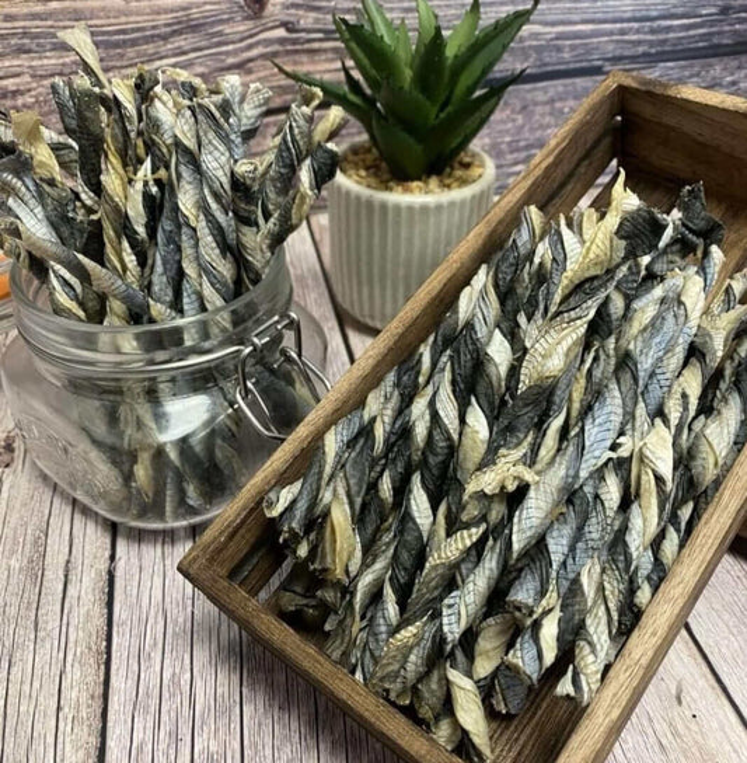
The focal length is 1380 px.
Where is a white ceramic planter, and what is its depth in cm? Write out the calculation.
Pixel: (395, 240)
Edge pixels: (332, 284), (494, 171)
Apparent size = √((494 - 332)² + (284 - 171)²) = 198 px
Real size ≈ 7.6 cm
Distance from the camera = focal length · real size / apparent size = 1380 · 7.6 / 198 = 53.0 cm
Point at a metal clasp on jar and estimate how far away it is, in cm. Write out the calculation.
Pixel: (285, 356)
Edge pixels: (258, 431), (292, 312)
Apparent size = √((292 - 258)² + (431 - 312)²) = 124 px
Real size ≈ 4.1 cm
Distance from the camera = focal length · real size / apparent size = 1380 · 4.1 / 124 = 45.6 cm
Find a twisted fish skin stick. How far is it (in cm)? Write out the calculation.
Pixel: (531, 366)
Edge pixels: (388, 682), (611, 227)
Apparent size = √((611 - 388)² + (682 - 227)²) = 507 px
Real size ≈ 15.0 cm
Distance from the camera = focal length · real size / apparent size = 1380 · 15.0 / 507 = 40.8 cm
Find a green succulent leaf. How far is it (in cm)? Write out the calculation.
Pixel: (337, 94)
Edge pixels: (272, 62), (370, 112)
Apparent size = √((370 - 272)² + (112 - 62)²) = 110 px
Real size ≈ 4.2 cm
Distance from the camera = focal length · real size / apparent size = 1380 · 4.2 / 110 = 52.7 cm
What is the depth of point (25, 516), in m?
0.485
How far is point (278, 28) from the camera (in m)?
0.576
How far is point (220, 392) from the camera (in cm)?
45.5
